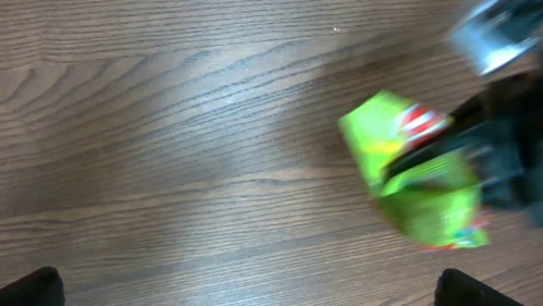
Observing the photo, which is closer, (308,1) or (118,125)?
(118,125)

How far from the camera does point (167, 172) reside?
1.043 feet

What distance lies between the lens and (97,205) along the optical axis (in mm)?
304

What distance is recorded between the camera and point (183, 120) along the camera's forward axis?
1.041 ft

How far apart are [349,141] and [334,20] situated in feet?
0.386

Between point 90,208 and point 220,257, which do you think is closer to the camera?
point 90,208

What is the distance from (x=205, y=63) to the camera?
1.042 feet

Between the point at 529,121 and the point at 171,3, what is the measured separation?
0.275 m

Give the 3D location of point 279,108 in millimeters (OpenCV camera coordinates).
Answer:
(7, -42, 340)

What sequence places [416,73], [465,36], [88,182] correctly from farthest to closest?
[416,73]
[88,182]
[465,36]

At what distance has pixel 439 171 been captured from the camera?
0.247 m

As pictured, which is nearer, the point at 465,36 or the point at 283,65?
the point at 465,36

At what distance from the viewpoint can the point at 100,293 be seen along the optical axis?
1.023ft

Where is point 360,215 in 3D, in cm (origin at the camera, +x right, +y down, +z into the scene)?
(9.2, 6.5, 37.5)

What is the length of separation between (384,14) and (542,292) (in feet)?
1.274

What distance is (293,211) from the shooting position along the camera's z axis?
35.5 centimetres

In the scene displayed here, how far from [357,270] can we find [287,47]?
241 millimetres

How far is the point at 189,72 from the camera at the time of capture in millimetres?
315

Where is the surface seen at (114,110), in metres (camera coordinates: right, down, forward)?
(-0.137, -0.037, 0.301)

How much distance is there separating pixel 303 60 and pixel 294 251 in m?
0.188

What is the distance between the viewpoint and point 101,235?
30.7 centimetres

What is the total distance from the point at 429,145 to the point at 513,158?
0.156ft

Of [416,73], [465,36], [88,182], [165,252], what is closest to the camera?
[465,36]
